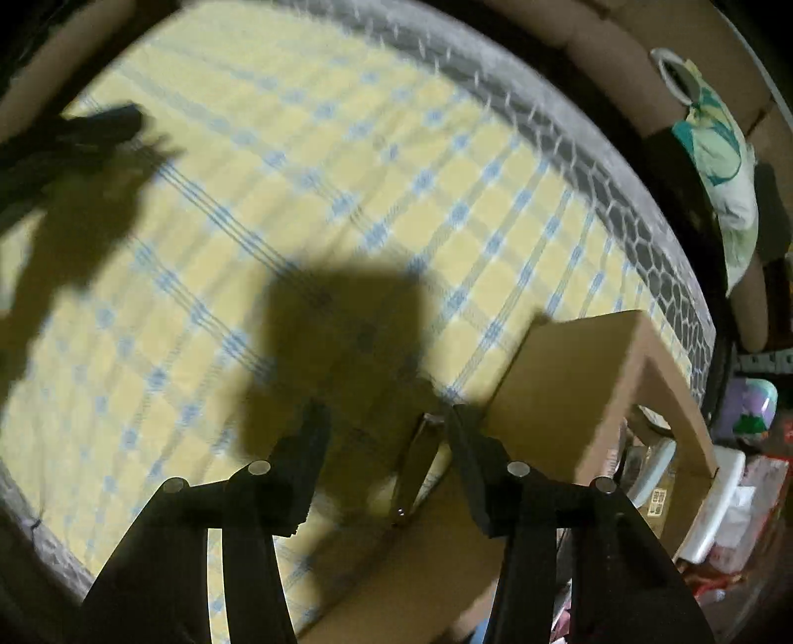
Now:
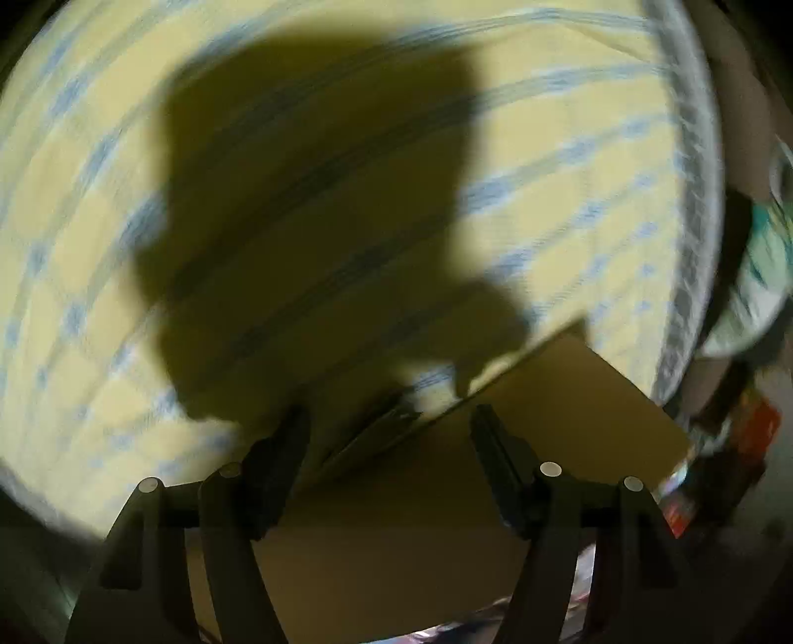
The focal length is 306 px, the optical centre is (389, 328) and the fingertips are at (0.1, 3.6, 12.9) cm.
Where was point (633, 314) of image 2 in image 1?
[593, 288]
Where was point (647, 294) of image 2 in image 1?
[597, 268]
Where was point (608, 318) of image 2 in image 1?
[568, 303]
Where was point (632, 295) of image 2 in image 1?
[580, 276]
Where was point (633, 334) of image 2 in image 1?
[606, 303]
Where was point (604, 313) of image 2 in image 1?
[560, 302]
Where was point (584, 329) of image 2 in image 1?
[549, 320]
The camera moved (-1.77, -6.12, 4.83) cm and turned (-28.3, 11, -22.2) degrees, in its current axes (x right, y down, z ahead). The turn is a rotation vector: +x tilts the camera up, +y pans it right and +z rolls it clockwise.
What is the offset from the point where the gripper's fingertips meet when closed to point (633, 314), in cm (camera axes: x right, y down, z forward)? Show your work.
Match in image 1: (593, 288)
Lens distortion: too large to triangulate
Depth by eye ≈ 14.7 cm
Right of the camera ≈ 15.3 cm
Down from the camera ≈ -0.9 cm
Offset = (right, down, depth) − fingertips = (15.3, -0.9, 14.7) − (0.1, 3.6, 12.9) = (15.2, -4.5, 1.8) cm
Is that point where the fingertips would close? no
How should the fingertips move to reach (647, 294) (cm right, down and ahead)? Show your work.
Match in image 1: (597, 268)
Lens distortion: too large to triangulate
Depth by eye ≈ 14.3 cm
Right of the camera ≈ 16.5 cm
Down from the camera ≈ -2.2 cm
Offset = (right, down, depth) − fingertips = (16.5, -2.2, 14.3) − (0.1, 3.6, 12.9) = (16.4, -5.8, 1.4) cm
Is that point where the fingertips would close? no
